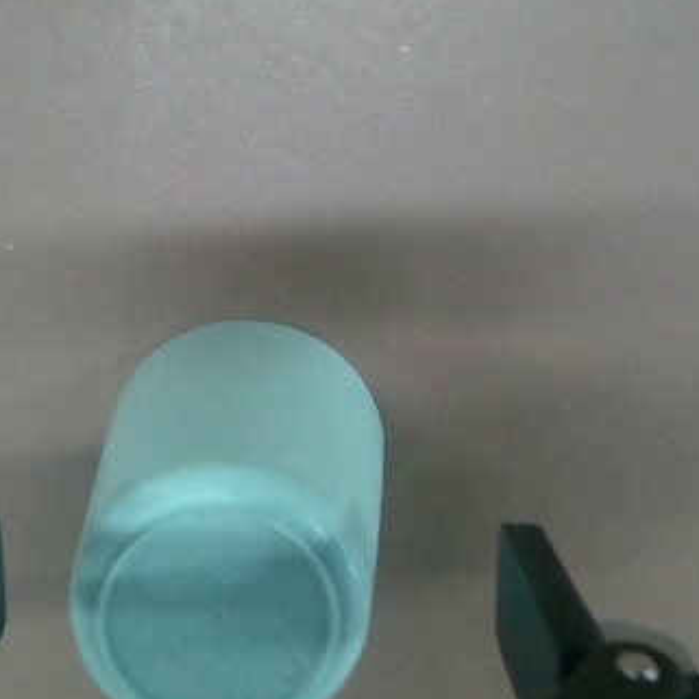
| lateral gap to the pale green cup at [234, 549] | left 0.004 m |
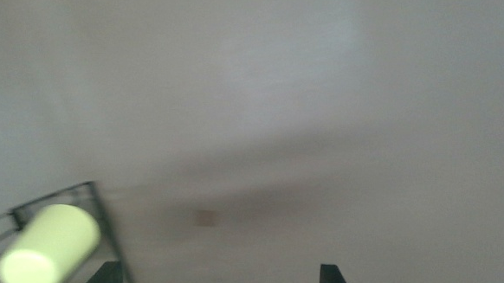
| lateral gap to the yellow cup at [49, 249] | left 0.189 m |
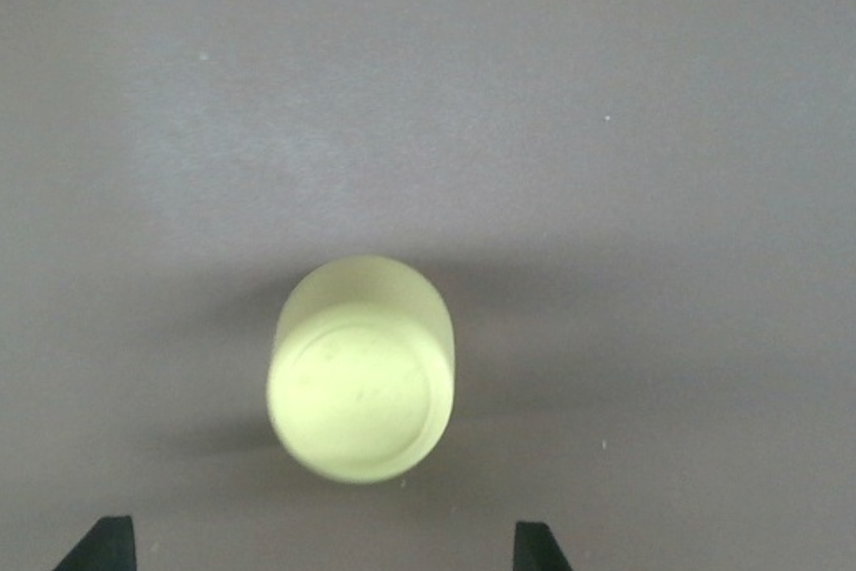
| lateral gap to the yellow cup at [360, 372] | right 0.007 m |
